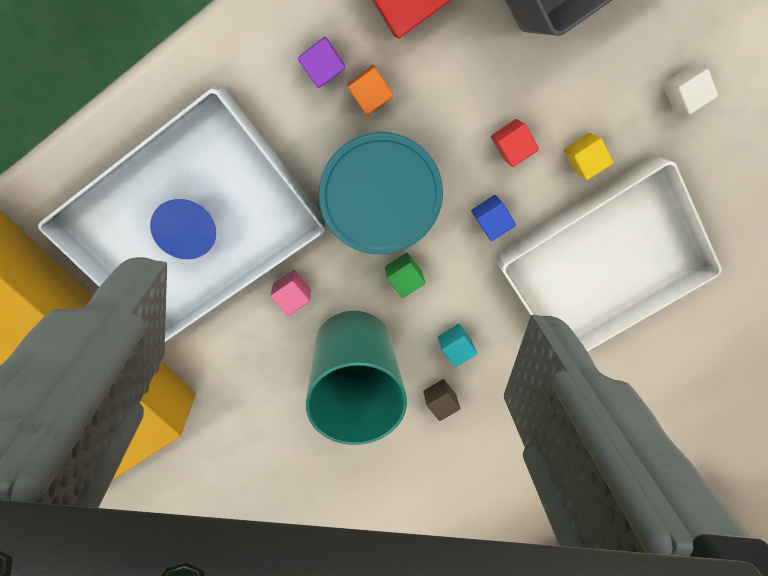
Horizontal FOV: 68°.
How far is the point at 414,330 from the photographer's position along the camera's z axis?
1.956ft

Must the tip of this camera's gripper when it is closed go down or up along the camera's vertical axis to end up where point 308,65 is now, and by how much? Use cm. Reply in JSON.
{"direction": "up", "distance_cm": 18.9}

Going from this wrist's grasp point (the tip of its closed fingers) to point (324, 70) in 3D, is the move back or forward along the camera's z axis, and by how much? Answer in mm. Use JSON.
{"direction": "forward", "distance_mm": 299}

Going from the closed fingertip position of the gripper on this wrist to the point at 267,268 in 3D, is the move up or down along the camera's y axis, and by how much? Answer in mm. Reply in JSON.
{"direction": "up", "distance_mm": 30}

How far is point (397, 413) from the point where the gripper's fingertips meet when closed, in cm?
38.3

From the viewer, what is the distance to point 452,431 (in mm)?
660

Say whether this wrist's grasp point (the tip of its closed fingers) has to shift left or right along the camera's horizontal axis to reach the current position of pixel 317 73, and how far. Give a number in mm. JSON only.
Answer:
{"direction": "left", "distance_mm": 44}

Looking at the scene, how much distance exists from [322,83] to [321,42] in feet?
0.099

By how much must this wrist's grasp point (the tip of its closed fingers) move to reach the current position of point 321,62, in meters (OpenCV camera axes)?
(-0.040, -0.191, 0.296)

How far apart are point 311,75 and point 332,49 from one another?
26mm

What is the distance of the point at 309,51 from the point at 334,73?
25 mm

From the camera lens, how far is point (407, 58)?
1.572ft

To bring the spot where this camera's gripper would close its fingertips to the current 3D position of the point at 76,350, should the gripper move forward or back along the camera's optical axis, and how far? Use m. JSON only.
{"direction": "back", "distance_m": 0.053}

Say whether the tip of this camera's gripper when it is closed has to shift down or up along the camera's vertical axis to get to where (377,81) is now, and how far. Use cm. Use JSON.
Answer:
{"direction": "up", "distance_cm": 18.0}

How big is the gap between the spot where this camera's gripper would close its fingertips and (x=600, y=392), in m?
0.065

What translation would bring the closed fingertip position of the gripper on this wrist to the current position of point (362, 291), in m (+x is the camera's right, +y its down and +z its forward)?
(-0.012, -0.009, 0.419)

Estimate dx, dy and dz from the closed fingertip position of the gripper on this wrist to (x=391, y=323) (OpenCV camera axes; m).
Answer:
(0.017, 0.025, 0.438)

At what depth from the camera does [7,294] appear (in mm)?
469

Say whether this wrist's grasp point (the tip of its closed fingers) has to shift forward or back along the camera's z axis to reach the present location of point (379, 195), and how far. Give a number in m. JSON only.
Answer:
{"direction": "forward", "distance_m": 0.322}

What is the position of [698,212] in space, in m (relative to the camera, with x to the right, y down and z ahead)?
(0.312, -0.075, 0.563)
